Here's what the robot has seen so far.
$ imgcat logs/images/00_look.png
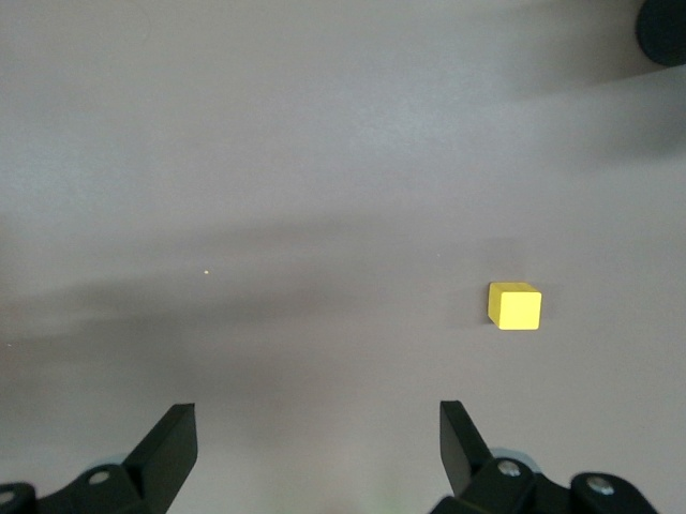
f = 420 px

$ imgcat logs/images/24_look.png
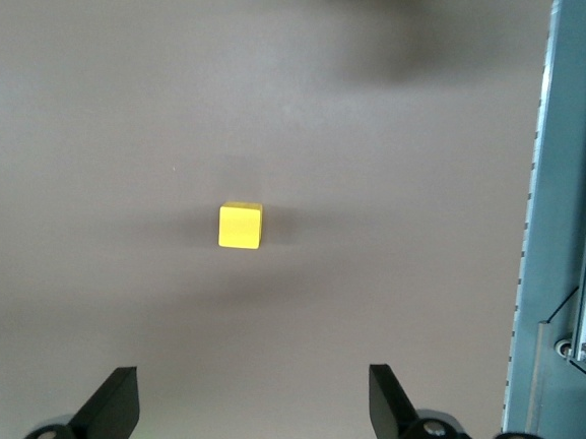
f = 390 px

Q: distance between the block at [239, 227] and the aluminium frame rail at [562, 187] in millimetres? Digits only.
422
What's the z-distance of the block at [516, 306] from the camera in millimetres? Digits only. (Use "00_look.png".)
512
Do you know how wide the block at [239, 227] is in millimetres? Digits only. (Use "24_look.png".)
53
